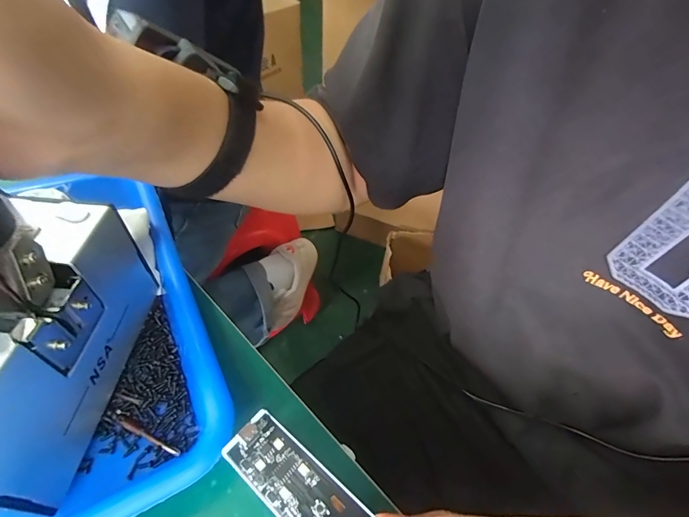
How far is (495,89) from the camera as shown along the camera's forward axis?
200 millimetres

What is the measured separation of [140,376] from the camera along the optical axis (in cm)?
20.9

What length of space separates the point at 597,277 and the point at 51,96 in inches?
11.68

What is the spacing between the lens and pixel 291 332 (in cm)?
105.7

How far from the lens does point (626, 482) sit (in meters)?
0.269

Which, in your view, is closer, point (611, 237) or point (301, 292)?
point (611, 237)

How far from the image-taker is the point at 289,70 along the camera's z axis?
217.8 centimetres

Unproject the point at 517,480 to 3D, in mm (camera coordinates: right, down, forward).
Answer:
(142, 183, 298)

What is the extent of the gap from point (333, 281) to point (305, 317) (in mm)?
159

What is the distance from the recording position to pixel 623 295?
242 millimetres

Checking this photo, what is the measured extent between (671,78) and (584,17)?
0.048m

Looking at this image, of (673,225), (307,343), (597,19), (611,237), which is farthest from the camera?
(307,343)

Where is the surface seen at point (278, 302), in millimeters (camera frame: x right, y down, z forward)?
(-143, 96, 782)

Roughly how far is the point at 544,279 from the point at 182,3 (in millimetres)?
345

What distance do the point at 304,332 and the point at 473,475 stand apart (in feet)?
2.586

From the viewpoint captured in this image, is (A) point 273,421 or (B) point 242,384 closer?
(A) point 273,421

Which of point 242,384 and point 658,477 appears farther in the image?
point 658,477

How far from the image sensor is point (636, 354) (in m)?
0.237

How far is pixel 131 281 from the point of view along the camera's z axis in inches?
8.31

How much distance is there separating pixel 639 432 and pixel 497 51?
0.864 ft

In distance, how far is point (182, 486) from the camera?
0.159 m

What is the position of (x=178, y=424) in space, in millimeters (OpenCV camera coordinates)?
(-90, 90, 196)

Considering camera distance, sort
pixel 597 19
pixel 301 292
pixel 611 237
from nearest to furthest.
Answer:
pixel 597 19, pixel 611 237, pixel 301 292
